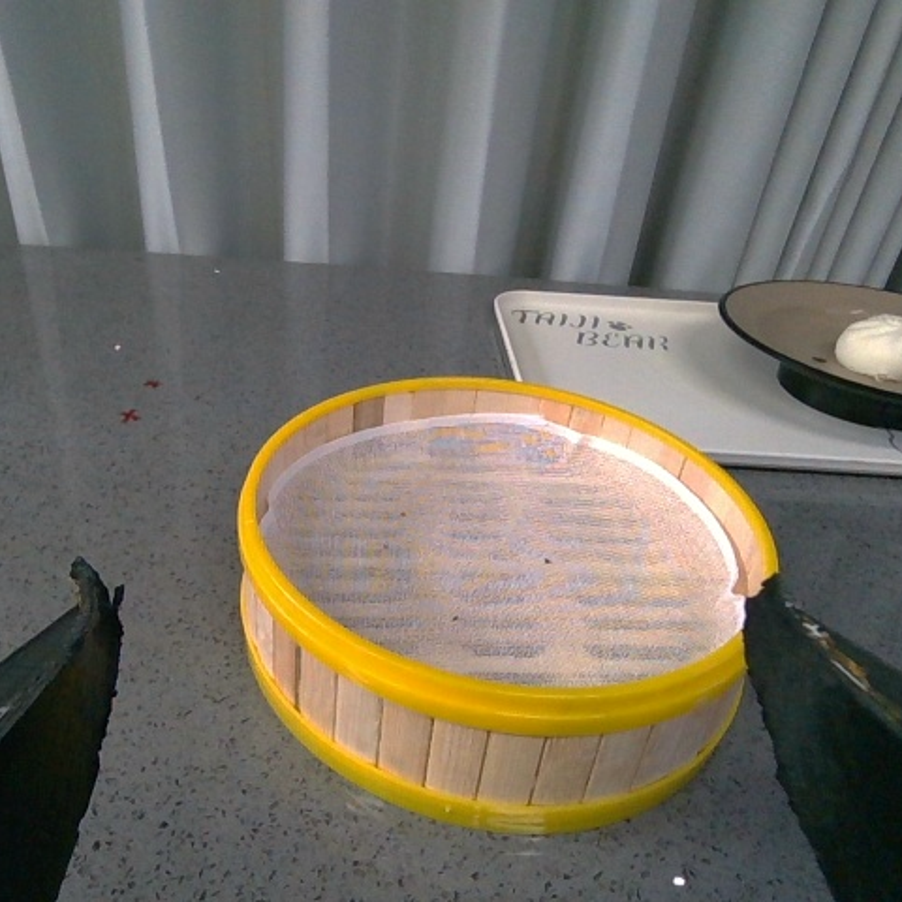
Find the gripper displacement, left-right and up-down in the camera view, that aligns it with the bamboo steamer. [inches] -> Right by 1.0 inches / down by 5.0 inches.
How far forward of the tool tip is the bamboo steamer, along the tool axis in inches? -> 3.2 inches.
